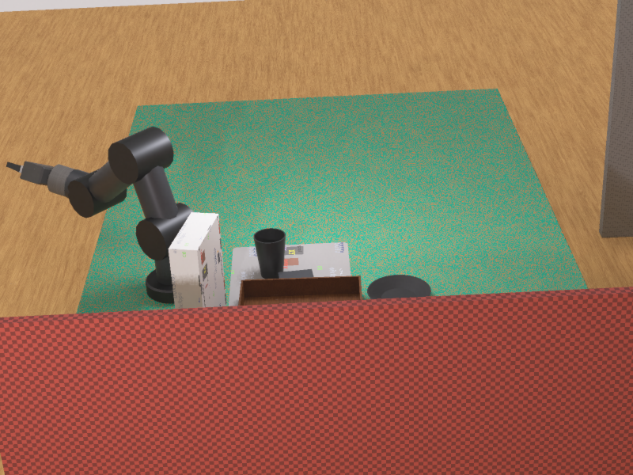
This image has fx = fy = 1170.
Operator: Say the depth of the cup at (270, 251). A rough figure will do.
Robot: 9 feet
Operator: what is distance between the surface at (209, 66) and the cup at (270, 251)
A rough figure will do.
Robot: 11 feet
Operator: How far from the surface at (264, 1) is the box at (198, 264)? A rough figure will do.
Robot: 15 feet
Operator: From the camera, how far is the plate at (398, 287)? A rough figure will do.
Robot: 9 feet
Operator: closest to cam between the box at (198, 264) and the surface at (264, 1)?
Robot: the box at (198, 264)
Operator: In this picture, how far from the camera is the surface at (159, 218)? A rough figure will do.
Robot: 9 feet
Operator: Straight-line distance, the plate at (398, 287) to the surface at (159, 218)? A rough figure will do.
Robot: 2 feet
